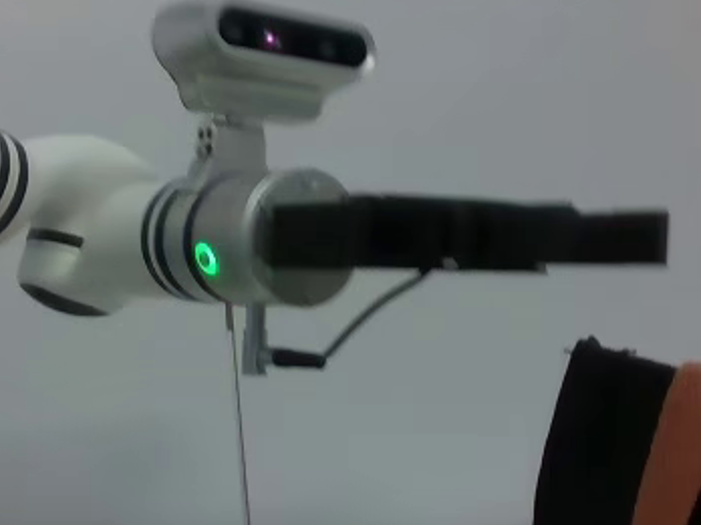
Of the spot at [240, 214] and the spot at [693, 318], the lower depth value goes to the spot at [240, 214].
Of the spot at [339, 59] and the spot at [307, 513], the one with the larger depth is the spot at [307, 513].
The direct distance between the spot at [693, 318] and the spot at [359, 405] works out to 26 cm.
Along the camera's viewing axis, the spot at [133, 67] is 81 cm out.
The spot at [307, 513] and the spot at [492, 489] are 14 cm apart.
